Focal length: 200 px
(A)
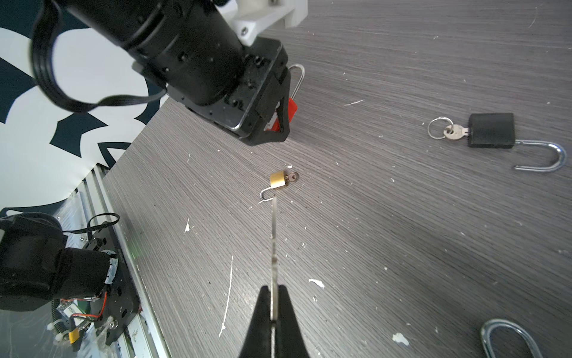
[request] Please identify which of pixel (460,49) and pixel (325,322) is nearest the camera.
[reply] pixel (325,322)
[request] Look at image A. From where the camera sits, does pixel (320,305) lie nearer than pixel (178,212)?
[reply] yep
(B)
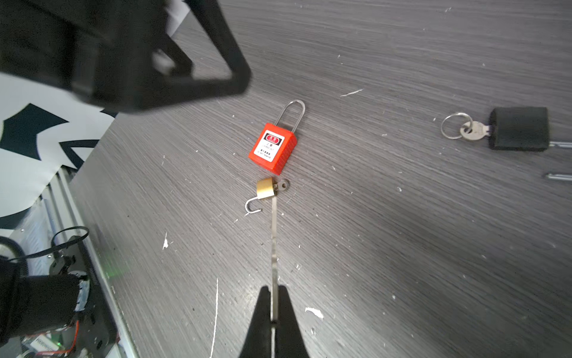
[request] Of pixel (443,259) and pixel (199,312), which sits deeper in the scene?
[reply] pixel (199,312)
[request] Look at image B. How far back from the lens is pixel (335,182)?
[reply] 20.6 centimetres
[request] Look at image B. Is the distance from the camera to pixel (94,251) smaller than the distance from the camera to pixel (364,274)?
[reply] nope
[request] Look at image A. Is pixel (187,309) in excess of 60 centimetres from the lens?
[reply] nope
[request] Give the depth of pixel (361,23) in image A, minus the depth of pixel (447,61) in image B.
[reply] 12.4 centimetres
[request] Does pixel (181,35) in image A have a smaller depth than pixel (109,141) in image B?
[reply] yep
